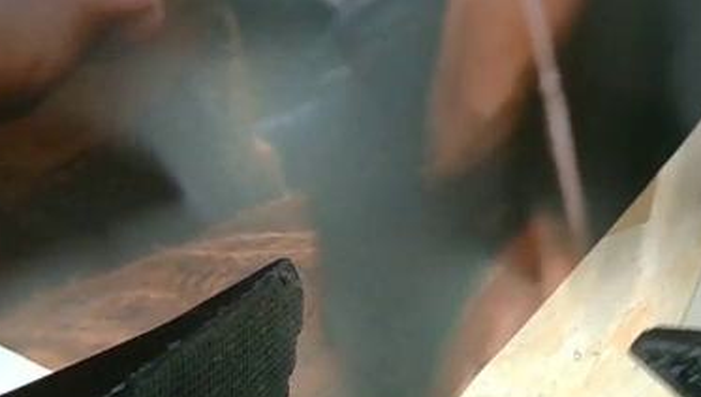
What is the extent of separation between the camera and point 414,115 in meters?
0.191

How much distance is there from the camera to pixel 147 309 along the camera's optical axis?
176mm

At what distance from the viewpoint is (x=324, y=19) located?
168mm

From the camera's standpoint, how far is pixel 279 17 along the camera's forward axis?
0.532ft

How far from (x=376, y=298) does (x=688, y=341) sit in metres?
0.094

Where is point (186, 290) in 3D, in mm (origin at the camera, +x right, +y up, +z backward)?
(-32, -19, -179)

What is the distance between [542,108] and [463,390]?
9.3 cm

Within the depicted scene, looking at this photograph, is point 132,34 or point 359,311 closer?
point 132,34

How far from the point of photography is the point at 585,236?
25.0 cm

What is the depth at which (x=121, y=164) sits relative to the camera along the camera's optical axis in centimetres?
15.9

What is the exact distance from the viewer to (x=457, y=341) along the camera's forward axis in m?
0.237

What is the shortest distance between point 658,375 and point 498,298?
56 mm

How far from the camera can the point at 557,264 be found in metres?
0.248

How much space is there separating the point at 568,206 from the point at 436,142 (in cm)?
6.1

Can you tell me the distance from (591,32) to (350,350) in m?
0.105

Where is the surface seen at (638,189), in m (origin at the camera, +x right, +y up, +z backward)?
(0.094, 0.003, -0.255)

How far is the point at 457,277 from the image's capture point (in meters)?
0.225

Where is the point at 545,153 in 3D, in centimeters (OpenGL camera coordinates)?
(5.5, 1.3, -22.2)

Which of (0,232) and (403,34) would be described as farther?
(403,34)

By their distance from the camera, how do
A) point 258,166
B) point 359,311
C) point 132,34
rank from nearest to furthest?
point 132,34 < point 258,166 < point 359,311

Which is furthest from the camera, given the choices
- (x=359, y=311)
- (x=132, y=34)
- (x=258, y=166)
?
(x=359, y=311)

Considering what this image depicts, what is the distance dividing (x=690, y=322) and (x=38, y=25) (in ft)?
0.913

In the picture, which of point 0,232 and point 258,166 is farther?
point 258,166
